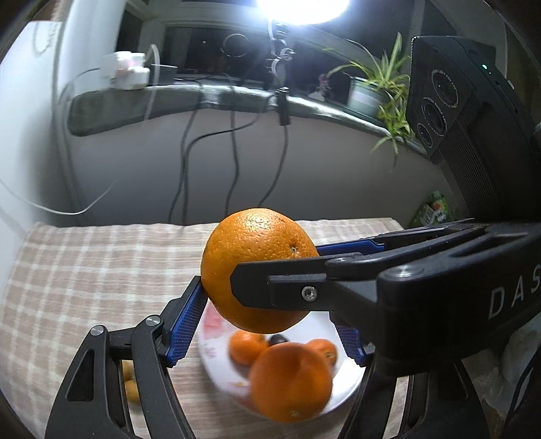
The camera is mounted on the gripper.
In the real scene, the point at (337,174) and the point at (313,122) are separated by 6.1 inches, point to point.
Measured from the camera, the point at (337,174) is 19.3 inches away.
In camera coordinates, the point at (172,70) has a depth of 11.2 inches.
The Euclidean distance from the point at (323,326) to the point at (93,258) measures 12.3 inches.
